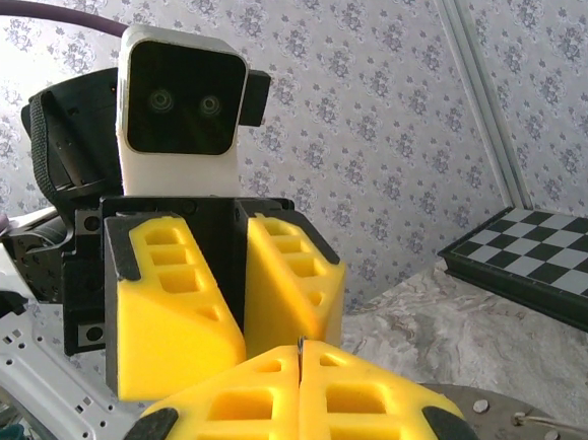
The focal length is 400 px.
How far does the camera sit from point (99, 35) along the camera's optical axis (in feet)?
2.103

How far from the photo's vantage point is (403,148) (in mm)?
784

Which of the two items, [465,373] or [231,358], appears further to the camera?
[465,373]

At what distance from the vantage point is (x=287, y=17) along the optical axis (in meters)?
0.695

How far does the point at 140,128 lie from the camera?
0.508 feet

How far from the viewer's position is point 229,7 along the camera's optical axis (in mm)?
672

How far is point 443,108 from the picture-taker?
0.784 meters

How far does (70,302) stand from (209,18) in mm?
643

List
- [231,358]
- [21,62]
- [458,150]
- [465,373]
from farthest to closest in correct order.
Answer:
[458,150]
[21,62]
[465,373]
[231,358]

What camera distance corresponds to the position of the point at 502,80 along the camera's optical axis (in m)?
0.734

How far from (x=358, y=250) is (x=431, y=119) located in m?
0.300

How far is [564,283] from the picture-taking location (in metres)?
0.510

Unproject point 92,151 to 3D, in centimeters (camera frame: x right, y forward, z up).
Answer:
(-10.5, 20.6, 3.6)

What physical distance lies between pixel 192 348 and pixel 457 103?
2.685 feet

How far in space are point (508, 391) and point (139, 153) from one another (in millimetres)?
485

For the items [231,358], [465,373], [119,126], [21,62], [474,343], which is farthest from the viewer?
[21,62]

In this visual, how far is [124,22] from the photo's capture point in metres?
0.645

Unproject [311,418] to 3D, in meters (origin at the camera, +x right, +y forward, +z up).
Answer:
(0.003, 0.061, -0.031)

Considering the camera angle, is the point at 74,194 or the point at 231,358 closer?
the point at 231,358

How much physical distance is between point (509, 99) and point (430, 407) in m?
0.822

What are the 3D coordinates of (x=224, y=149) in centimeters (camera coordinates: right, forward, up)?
(-3.0, 17.0, 3.0)

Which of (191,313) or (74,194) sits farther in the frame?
(74,194)

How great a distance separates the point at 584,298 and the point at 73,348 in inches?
21.31
